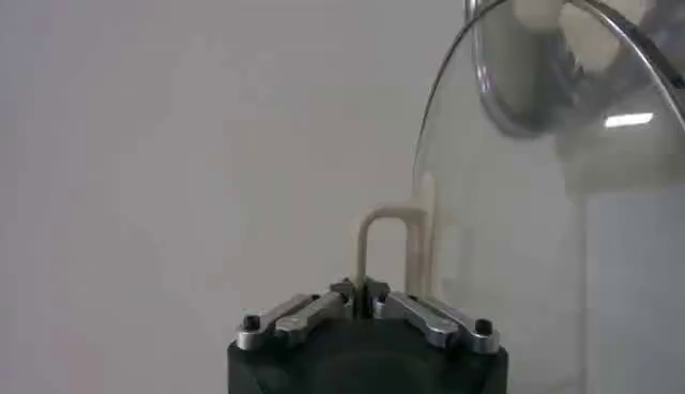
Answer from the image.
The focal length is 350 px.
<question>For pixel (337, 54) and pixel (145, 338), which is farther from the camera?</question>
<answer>pixel (145, 338)</answer>
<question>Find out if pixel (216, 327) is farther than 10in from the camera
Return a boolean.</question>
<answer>true</answer>
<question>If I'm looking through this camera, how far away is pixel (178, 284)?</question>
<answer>24.4in</answer>
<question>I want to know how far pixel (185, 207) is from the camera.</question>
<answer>23.5in</answer>
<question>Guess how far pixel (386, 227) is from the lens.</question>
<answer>22.7in</answer>
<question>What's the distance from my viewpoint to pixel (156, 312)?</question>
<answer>24.8in</answer>
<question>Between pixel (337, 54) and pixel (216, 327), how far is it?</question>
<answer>20.1in</answer>
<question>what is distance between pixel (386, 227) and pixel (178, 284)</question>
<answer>14.9in</answer>
